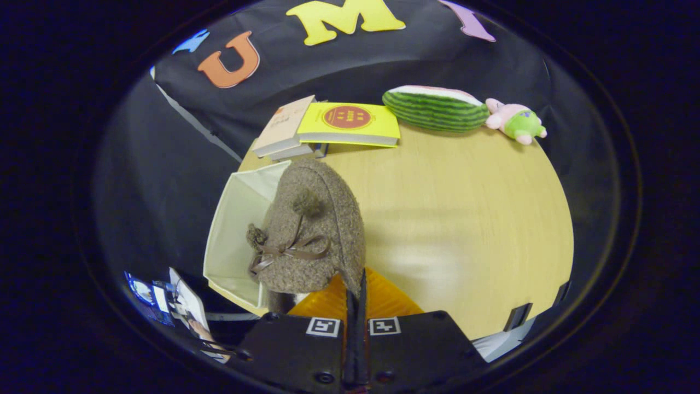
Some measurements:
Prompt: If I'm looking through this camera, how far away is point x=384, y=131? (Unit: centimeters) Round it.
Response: ~44 cm

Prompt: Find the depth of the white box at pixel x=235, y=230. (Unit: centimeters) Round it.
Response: ~35 cm

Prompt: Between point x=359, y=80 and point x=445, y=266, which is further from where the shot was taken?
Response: point x=359, y=80

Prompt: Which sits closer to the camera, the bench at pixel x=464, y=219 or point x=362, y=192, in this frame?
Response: the bench at pixel x=464, y=219

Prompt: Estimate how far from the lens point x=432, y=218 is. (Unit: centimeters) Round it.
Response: ~34 cm

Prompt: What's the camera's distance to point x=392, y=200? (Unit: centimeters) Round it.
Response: ~39 cm

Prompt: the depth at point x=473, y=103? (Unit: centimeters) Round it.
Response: ~31 cm

